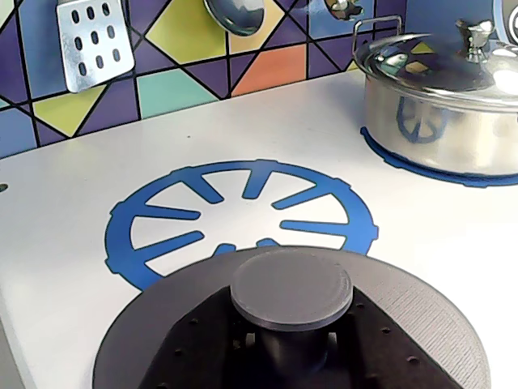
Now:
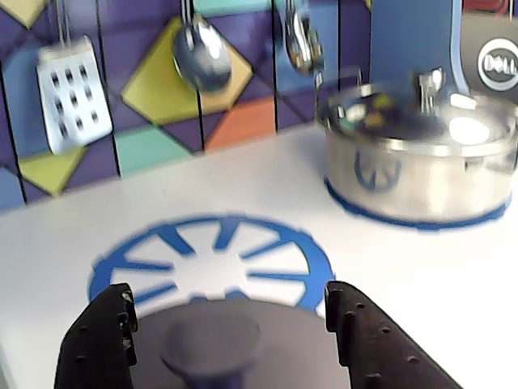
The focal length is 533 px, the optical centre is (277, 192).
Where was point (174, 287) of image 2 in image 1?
[201, 237]
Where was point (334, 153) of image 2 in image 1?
[375, 100]
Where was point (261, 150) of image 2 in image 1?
[291, 97]
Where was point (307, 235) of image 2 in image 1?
[345, 186]
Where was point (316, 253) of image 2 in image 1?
[355, 204]
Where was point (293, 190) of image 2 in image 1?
[327, 138]
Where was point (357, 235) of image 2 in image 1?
[398, 188]
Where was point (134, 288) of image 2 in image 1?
[159, 238]
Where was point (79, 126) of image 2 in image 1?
[99, 64]
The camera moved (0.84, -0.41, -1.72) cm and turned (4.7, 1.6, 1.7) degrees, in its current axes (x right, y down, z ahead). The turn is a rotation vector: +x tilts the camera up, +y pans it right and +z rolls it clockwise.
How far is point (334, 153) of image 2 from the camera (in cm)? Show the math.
Same point in image 1: (375, 100)
Lens distortion: small
Without the rotation = (375, 100) rotated by (-4.7, -1.6, -1.7) degrees = (357, 142)
Shift in x = 357 - 334 = 23 px
Pixels from centre = 357 - 277 = 80 px
Depth = (focal length * move right - pixels from centre * move ahead) / shift = (533 * 0.84 - 80 * (-1.72)) / 23 = (447.72 - (-137.6)) / 23 = 585.32 / 23 = 25.4 cm
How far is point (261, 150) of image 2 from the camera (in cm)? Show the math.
Same point in image 1: (291, 97)
Lens distortion: small
Without the rotation = (291, 97) rotated by (-4.7, -1.6, -1.7) degrees = (274, 141)
Shift in x = 274 - 261 = 13 px
Pixels from centre = 274 - 277 = -3 px
Depth = (focal length * move right - pixels from centre * move ahead) / shift = (533 * 0.84 - (-3) * (-1.72)) / 13 = (447.72 - 5.16) / 13 = 442.56 / 13 = 34.0 cm
